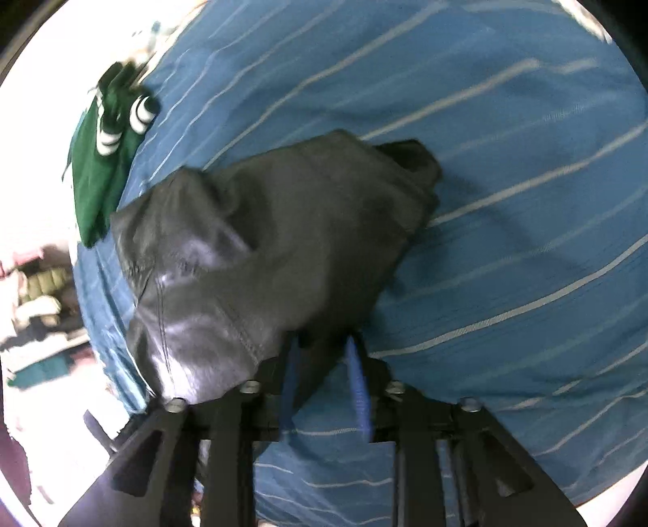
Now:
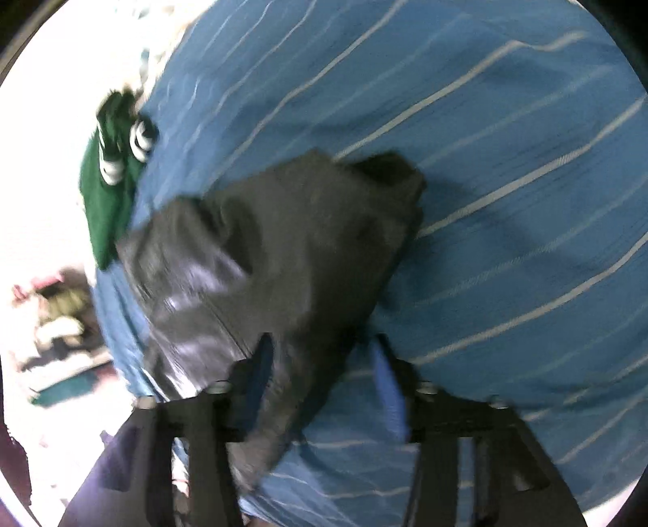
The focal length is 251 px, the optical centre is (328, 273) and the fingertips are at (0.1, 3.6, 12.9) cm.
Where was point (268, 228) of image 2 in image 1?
[281, 203]
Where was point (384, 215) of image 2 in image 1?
[406, 197]
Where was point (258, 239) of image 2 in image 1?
[267, 214]
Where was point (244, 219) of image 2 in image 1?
[253, 195]
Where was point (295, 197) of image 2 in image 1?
[315, 172]
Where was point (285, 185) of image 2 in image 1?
[306, 160]
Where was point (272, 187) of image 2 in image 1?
[291, 162]
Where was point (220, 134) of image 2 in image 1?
[228, 112]
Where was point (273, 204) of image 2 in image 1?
[288, 181]
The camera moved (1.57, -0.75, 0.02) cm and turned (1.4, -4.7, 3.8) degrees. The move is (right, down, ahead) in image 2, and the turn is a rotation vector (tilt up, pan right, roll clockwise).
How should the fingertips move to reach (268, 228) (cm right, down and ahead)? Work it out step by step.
Same point in image 1: (281, 203)
Lens distortion: small
With the camera's turn undone = (281, 203) rotated by (-1.4, 4.7, -3.8) degrees = (298, 213)
Shift in x = 298 - 268 = 30 px
Pixels from centre = 298 - 328 = -30 px
Depth = (focal length * move right - pixels from centre * move ahead) / shift = (251 * 1.57 - (-30) * 0.02) / 30 = (394.07 - (-0.6)) / 30 = 394.67 / 30 = 13.2 cm
Right of the camera = (x - centre x) * depth / focal length = (268 - 328) * 13.2 / 251 = -3.2 cm
Down from the camera = (y - centre y) * depth / focal length = (228 - 273) * 13.2 / 251 = -2.4 cm
From the fingertips = (right, down, depth) - fingertips = (-3.2, -2.4, 13.2) - (0.1, 3.6, 12.9) = (-3.3, -6.0, 0.3) cm
If I closed now, would that point be between the fingertips? no
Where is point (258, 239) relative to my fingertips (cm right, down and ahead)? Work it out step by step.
Same point in image 1: (267, 214)
Lens distortion: small
With the camera's turn undone = (267, 214) rotated by (-1.4, 4.7, -3.8) degrees = (285, 225)
Shift in x = 285 - 258 = 27 px
Pixels from centre = 285 - 328 = -43 px
Depth = (focal length * move right - pixels from centre * move ahead) / shift = (251 * 1.57 - (-43) * 0.02) / 27 = (394.07 - (-0.86)) / 27 = 394.93 / 27 = 14.6 cm
Right of the camera ≈ -4.3 cm
Down from the camera ≈ -2.0 cm
From the fingertips = (right, down, depth) - fingertips = (-4.3, -2.0, 14.6) - (0.1, 3.6, 12.9) = (-4.4, -5.6, 1.7) cm
If I closed now, would that point be between the fingertips? no
